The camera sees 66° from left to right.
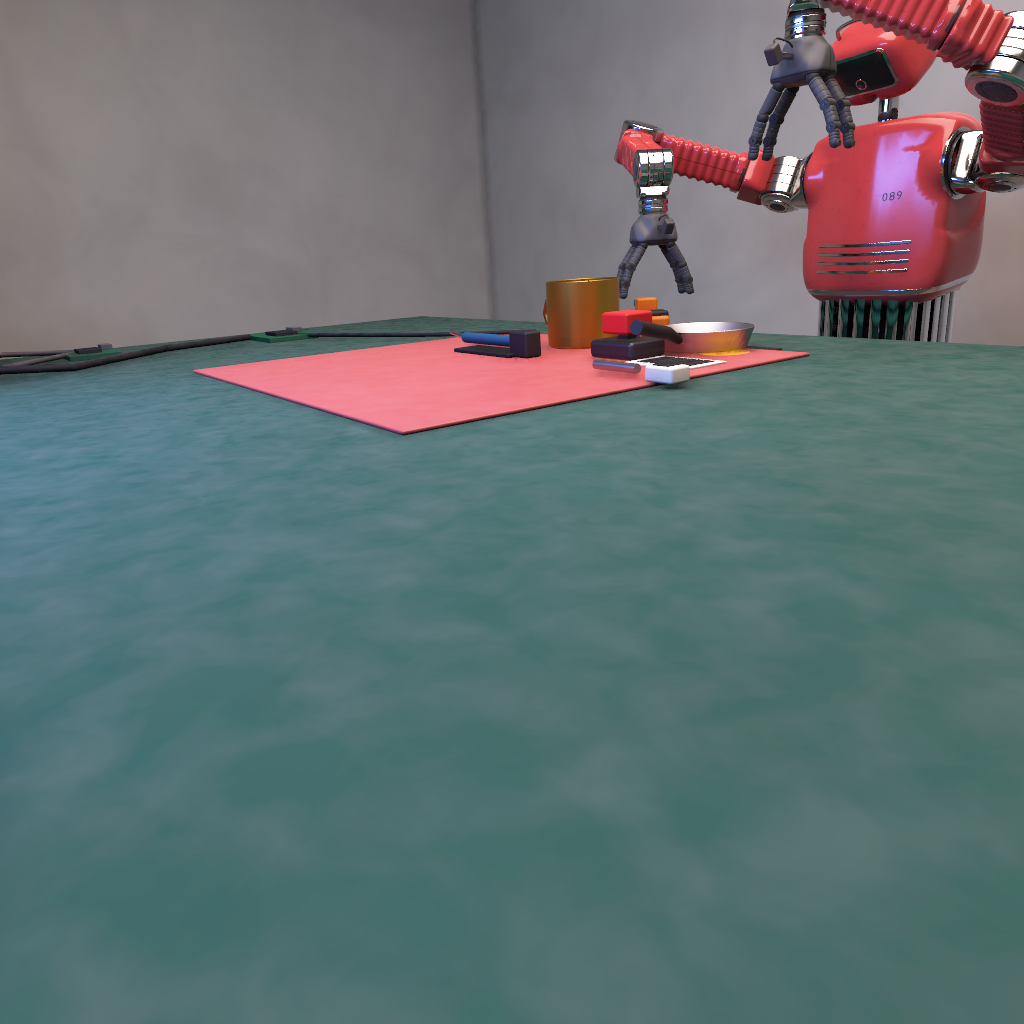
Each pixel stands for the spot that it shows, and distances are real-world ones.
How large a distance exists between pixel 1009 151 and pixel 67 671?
161.4 cm

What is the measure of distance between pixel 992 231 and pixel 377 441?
2.189 m

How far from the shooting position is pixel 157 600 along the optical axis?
448mm

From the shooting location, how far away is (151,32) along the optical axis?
10.078 feet

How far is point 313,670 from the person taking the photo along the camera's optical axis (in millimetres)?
360

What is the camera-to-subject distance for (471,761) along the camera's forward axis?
0.944 feet

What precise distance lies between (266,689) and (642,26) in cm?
339.8

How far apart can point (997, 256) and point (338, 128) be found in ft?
9.019

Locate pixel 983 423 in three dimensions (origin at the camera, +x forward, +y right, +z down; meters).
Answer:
(0.740, 0.445, -0.083)

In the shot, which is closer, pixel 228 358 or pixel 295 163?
pixel 228 358

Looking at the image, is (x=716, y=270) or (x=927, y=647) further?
(x=716, y=270)

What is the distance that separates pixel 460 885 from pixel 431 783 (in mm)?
50

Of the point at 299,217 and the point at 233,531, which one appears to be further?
the point at 299,217

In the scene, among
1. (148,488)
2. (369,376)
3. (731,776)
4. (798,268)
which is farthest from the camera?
(798,268)

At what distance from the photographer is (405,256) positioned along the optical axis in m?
3.906

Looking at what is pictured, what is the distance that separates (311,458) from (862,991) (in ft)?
2.149

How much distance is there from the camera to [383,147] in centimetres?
371.8

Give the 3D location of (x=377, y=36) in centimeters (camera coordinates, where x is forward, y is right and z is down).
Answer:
(358.8, -61.5, -217.3)

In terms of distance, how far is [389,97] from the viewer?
368.3 centimetres

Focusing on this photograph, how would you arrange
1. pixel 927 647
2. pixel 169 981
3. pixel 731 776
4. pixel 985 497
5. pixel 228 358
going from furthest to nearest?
pixel 228 358, pixel 985 497, pixel 927 647, pixel 731 776, pixel 169 981

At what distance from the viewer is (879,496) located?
21.73 inches

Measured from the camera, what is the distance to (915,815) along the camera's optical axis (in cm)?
24.8

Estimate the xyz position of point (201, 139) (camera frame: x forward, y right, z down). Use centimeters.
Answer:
(325.7, -128.8, -154.5)
